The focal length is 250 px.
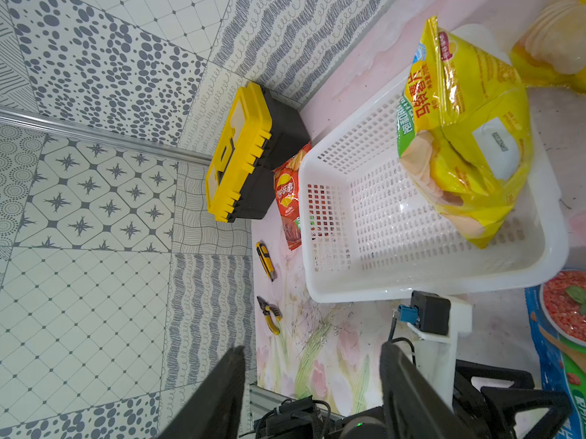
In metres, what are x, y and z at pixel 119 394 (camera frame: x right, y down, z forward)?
(-0.434, 0.410, 0.674)

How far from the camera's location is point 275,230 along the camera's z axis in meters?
0.792

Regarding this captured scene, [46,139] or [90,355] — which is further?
[46,139]

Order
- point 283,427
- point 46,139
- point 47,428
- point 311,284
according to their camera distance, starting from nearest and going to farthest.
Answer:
point 283,427 < point 311,284 < point 47,428 < point 46,139

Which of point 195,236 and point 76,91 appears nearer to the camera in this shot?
point 76,91

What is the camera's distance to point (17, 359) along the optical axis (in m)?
0.604

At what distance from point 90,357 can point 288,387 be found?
1.625 ft

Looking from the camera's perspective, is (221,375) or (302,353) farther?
(302,353)

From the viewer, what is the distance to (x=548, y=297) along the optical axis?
22.1cm

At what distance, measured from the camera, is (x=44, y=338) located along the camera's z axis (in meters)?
0.635

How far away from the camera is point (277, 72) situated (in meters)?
0.657

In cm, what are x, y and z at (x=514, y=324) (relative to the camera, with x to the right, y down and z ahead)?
(26.1, 11.6, 28.2)

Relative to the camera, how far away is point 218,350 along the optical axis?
2.687 feet

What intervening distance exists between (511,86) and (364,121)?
0.212m

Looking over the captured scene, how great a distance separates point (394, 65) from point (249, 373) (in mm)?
905

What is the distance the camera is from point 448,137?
202mm

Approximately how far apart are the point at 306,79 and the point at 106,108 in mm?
561

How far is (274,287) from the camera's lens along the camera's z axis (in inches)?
30.11

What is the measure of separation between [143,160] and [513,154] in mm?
971

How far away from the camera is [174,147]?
0.916 meters

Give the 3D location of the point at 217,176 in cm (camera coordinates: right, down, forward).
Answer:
(-21.8, -11.8, 75.2)

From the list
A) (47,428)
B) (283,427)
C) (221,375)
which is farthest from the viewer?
(47,428)

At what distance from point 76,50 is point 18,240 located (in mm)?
444
